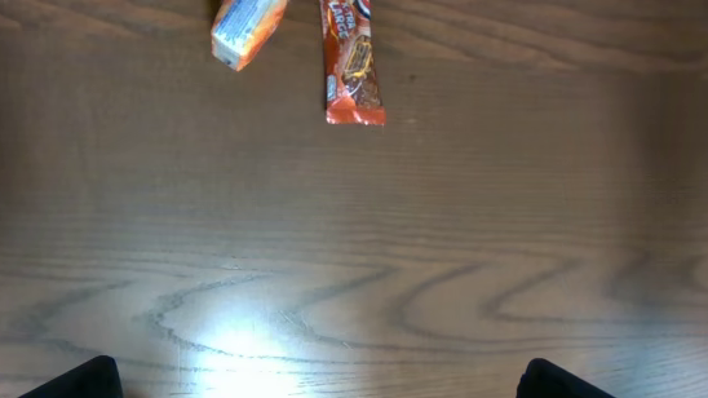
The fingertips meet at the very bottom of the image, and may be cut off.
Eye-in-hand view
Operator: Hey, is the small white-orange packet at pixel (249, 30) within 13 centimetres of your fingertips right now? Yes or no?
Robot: No.
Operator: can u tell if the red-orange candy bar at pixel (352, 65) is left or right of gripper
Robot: Hmm, right.
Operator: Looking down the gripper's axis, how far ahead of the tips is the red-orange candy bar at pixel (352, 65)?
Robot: I'd say 26.1 centimetres.
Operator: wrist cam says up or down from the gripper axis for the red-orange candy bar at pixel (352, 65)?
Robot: Move the hand up.
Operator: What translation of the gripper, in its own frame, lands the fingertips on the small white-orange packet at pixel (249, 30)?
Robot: You'd move 4.3 centimetres to the left, 7.1 centimetres up and 22.5 centimetres forward.
